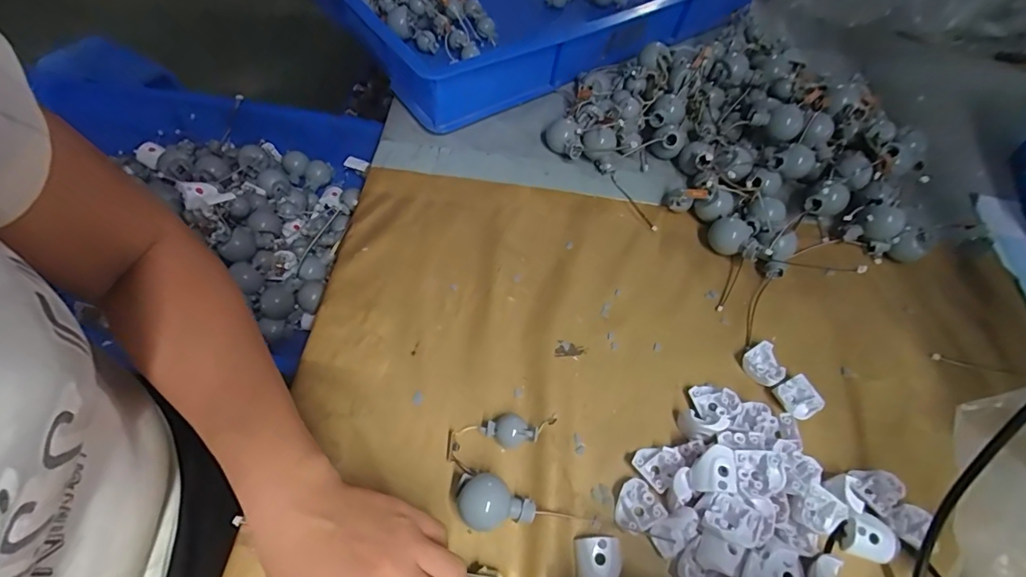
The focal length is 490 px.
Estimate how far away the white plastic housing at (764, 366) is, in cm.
41.3
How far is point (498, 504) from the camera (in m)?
0.327
